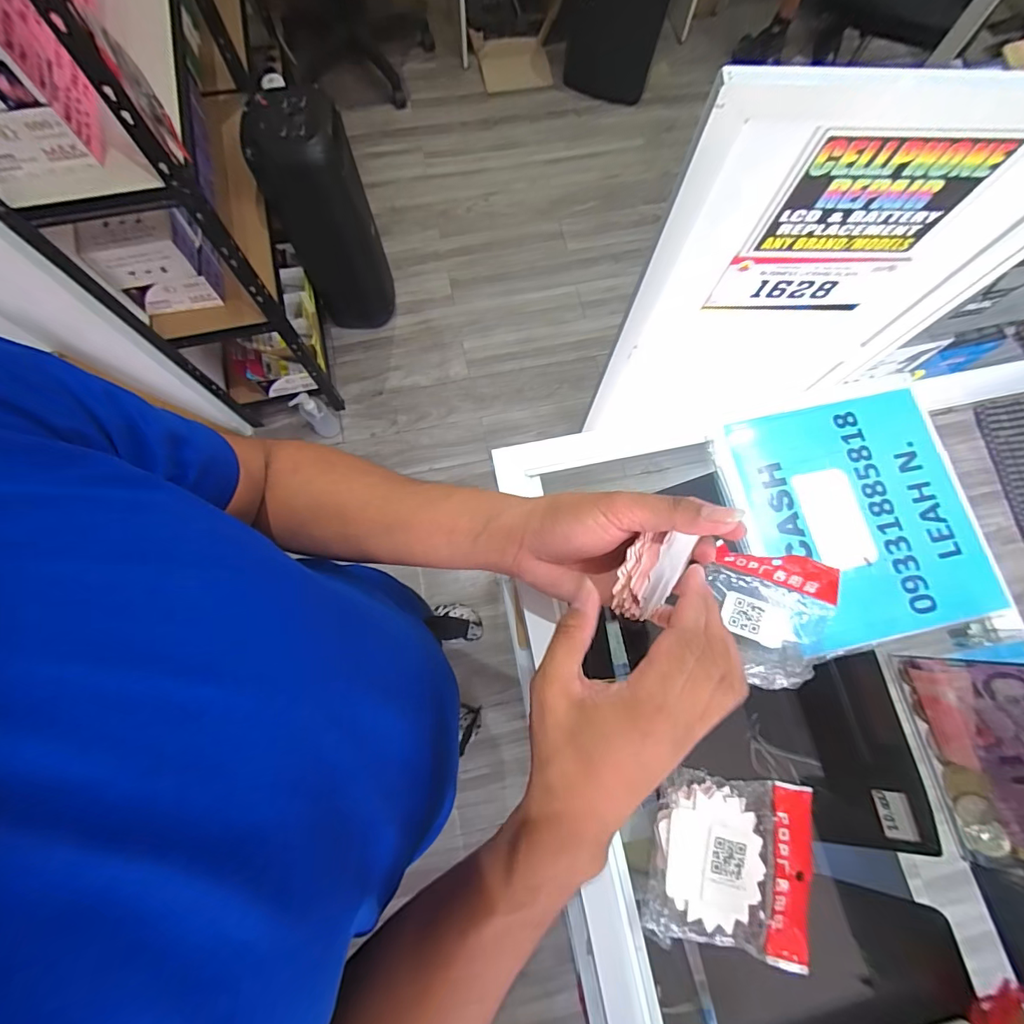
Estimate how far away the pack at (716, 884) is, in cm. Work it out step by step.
Opposite edges: (778, 780), (778, 969)
Actual size: about 13.5 cm
Size in the image = 969 - 780 = 189 px
Focal length: about 460 px
Distance = focal length * actual size / size in the image = 460 * 13.5 / 189 = 32.9 cm
